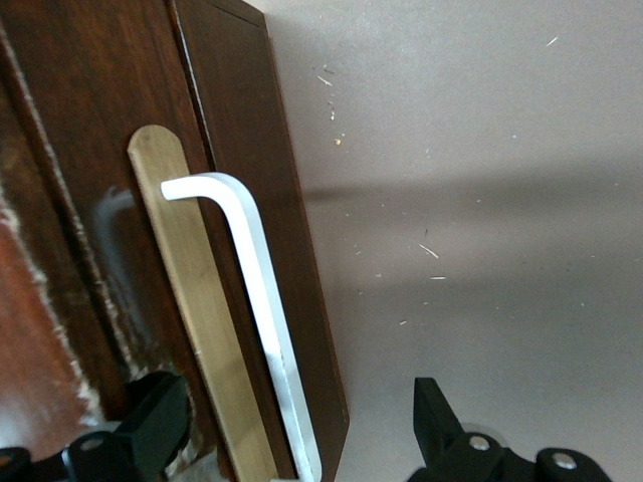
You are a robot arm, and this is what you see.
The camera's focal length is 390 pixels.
- How much should the claw move across and up or down to aim at the handle seen at column 252, row 291 (cm)?
- 1.8 centimetres to the left, then 4.5 centimetres up
